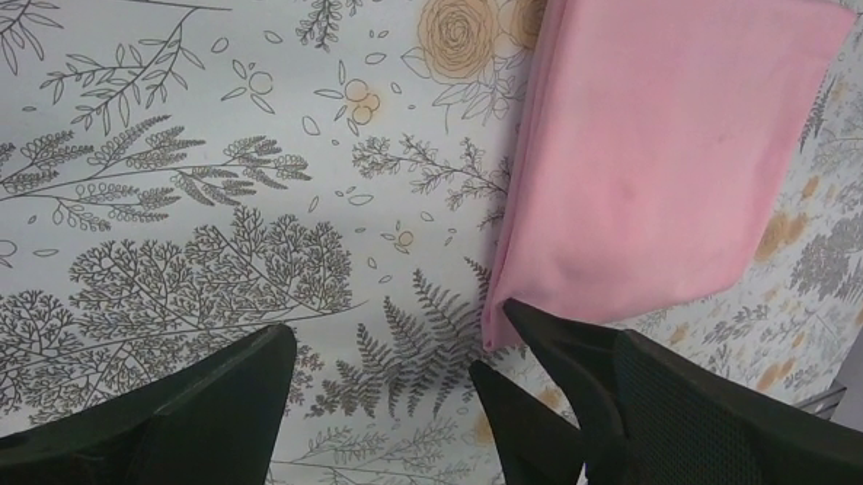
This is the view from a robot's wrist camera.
Of two statements, 'the floral cloth at column 259, row 112 is left of the centre' and 'the floral cloth at column 259, row 112 is right of the centre', which is true, the first or the second?
Answer:
the first
Ignoring the half of the frame that the part of the floral cloth at column 259, row 112 is in, which half remains to look at, right or left?
Answer:
right
